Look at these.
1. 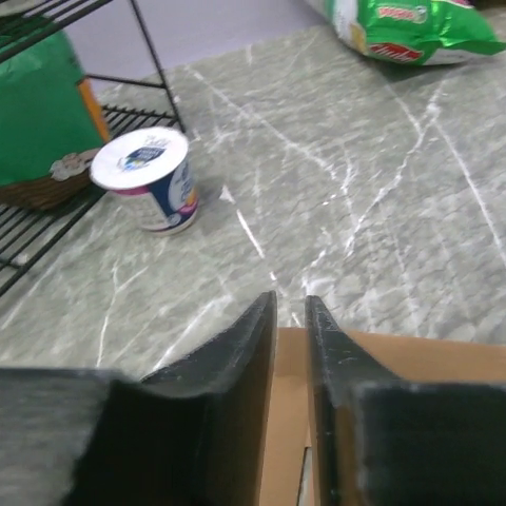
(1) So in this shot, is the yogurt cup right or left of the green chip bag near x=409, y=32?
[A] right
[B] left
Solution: B
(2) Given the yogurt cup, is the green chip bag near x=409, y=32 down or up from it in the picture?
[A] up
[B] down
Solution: A
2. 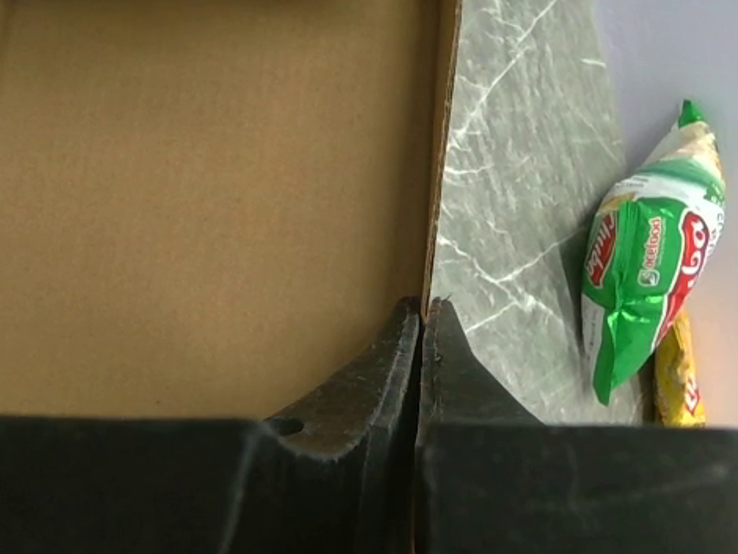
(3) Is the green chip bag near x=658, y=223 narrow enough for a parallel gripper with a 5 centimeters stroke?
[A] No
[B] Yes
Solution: A
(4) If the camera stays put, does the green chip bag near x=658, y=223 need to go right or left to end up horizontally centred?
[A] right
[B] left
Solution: B
